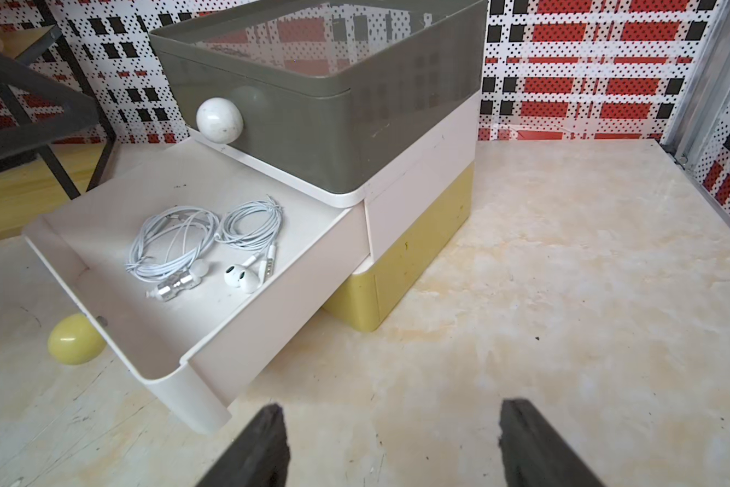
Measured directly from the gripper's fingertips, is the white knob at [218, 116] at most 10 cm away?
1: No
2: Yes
1
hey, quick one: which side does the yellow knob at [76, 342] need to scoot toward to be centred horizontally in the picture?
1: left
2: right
2
